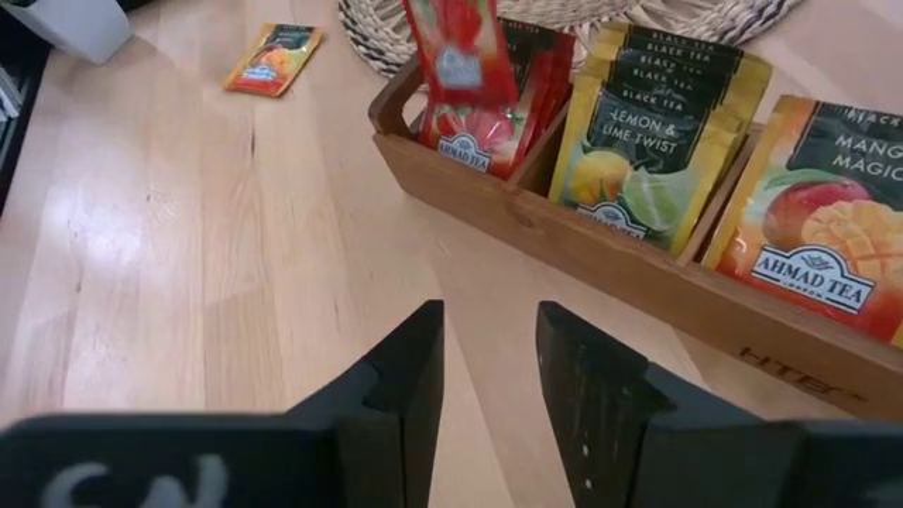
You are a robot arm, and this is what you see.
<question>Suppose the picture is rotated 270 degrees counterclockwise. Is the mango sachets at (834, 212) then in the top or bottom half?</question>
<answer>Bottom</answer>
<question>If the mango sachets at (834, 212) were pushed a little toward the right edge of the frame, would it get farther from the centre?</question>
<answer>Yes</answer>
